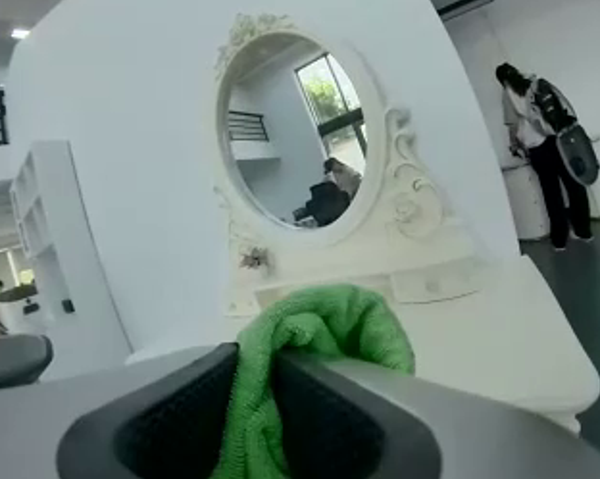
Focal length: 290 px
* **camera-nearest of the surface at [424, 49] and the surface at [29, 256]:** surface at [424, 49]
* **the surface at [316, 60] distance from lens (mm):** 699
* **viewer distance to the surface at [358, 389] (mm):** 79
